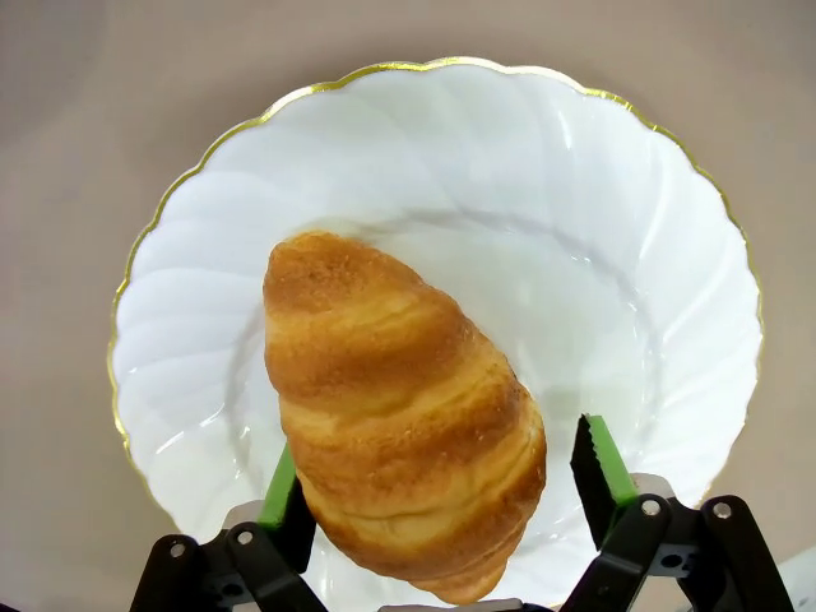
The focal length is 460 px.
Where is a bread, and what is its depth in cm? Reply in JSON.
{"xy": [402, 413], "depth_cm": 10.1}
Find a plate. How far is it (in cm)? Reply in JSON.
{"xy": [638, 255], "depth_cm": 11.9}
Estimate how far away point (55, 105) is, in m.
0.104
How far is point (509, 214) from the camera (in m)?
0.115
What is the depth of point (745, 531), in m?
0.074
